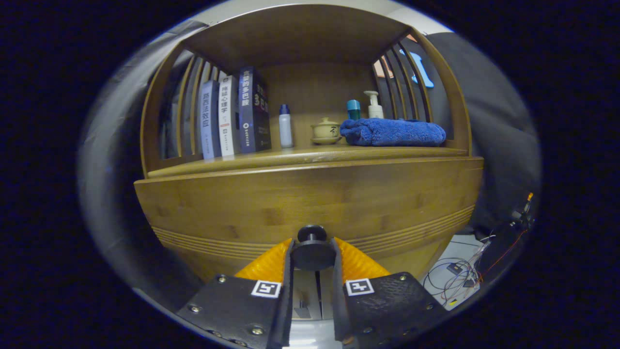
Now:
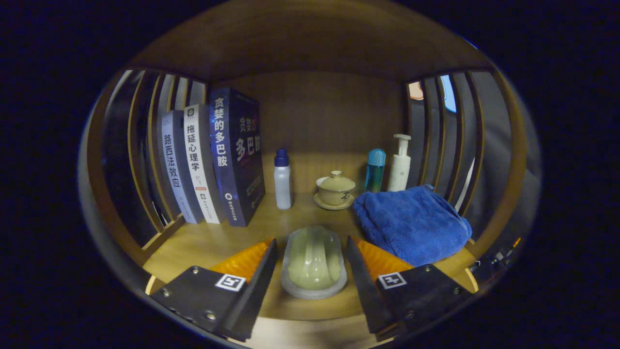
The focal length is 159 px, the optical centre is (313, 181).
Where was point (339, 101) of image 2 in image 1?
[323, 80]
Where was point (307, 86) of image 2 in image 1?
[300, 72]
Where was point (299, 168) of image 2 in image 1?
[297, 124]
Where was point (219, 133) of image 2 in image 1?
[245, 87]
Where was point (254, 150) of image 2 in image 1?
[264, 108]
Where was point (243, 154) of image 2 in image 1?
[258, 104]
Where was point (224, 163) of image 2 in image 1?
[246, 103]
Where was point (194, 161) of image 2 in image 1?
[224, 106]
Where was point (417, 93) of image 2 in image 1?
[381, 71]
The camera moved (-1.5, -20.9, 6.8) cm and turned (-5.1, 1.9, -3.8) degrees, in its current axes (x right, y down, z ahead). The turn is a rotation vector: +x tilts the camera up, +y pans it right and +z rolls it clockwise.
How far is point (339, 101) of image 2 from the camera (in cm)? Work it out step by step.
In image 1: (323, 80)
Lens distortion: too large to triangulate
Depth ≈ 33.3 cm
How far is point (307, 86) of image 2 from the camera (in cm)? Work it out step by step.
In image 1: (300, 72)
Lens distortion: too large to triangulate
Depth ≈ 31.5 cm
